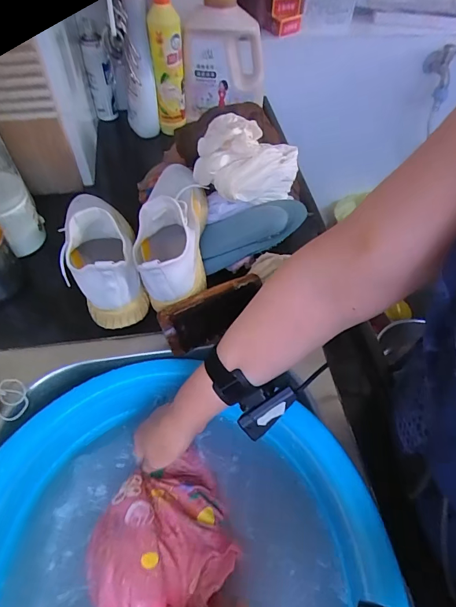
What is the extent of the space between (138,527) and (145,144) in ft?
2.290

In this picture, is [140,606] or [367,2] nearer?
[140,606]

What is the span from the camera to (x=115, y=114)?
822 mm

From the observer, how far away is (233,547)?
1.399ft

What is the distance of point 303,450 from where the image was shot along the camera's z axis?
0.459 metres

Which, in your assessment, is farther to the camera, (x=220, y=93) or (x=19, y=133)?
(x=220, y=93)

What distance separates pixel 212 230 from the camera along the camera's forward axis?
1.921 ft

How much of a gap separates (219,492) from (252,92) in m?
0.743

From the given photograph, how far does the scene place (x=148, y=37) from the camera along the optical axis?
674mm

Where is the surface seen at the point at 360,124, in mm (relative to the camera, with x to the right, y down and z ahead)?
(406, -552, 1168)

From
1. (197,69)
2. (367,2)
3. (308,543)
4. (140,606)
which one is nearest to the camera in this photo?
(140,606)

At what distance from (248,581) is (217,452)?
5.49 inches

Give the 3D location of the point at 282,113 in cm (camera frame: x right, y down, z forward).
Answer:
(17.0, -59.3, 118.1)

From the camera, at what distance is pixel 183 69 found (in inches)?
28.14

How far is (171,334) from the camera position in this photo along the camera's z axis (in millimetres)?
485

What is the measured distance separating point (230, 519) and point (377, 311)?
0.305 m

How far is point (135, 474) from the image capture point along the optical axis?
0.476m

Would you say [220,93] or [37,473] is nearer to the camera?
[37,473]

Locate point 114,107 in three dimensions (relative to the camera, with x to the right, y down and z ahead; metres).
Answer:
(-0.243, -0.421, 0.816)

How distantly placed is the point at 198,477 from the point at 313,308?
294 millimetres

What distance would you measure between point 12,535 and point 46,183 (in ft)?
1.707

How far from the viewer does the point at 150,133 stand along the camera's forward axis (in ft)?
2.576

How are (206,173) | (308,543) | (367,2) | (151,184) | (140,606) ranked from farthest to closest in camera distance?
(367,2) > (151,184) > (206,173) > (308,543) > (140,606)
